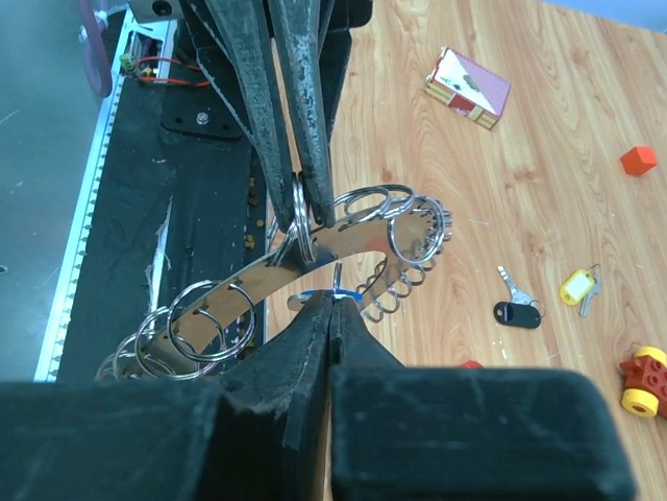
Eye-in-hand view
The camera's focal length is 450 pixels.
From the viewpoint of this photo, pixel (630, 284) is eighteen inches away.
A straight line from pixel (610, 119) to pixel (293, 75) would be twenty-four inches long.
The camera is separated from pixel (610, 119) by twenty-two inches.
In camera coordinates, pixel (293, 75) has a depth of four inches.
